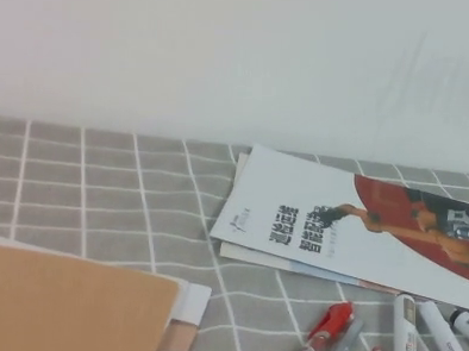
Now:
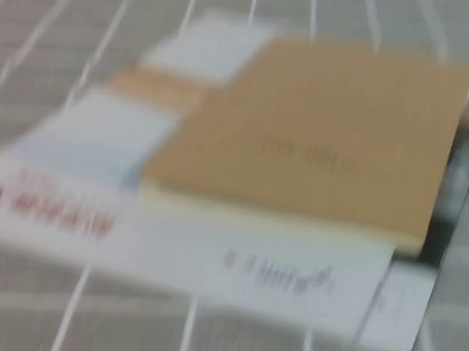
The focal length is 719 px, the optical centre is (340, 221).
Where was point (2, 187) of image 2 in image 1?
out of view
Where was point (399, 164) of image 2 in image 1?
out of view
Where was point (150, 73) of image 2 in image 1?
out of view
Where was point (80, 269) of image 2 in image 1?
out of view
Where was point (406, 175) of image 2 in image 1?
out of view
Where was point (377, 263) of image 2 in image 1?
out of view
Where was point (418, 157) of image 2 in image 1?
out of view
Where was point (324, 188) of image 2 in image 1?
out of view
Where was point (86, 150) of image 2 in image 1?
out of view
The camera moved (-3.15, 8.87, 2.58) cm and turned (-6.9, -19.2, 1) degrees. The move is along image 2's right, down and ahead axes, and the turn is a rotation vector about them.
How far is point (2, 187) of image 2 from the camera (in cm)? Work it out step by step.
Match in image 1: out of view, so can't triangulate
Depth: about 35.3 cm
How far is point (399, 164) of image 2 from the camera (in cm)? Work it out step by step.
Match in image 1: out of view, so can't triangulate
Depth: about 37.8 cm
